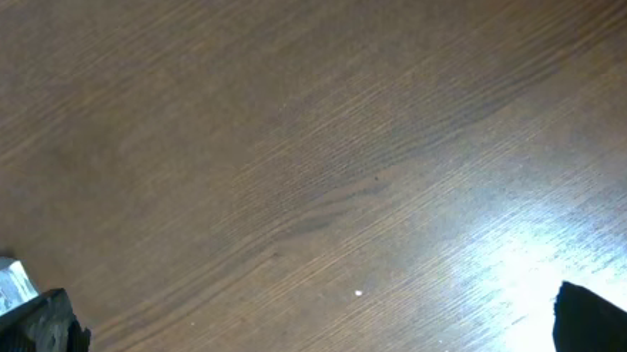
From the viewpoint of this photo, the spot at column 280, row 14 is thirty-five centimetres away.
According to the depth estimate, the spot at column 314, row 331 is thirty-seven centimetres from the camera.
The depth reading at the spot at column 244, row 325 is thirty-seven centimetres.
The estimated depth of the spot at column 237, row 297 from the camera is thirty-seven centimetres.
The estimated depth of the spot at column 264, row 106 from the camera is thirty-five centimetres.
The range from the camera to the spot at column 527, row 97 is thirty-seven centimetres.
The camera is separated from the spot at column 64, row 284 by thirty-six centimetres.
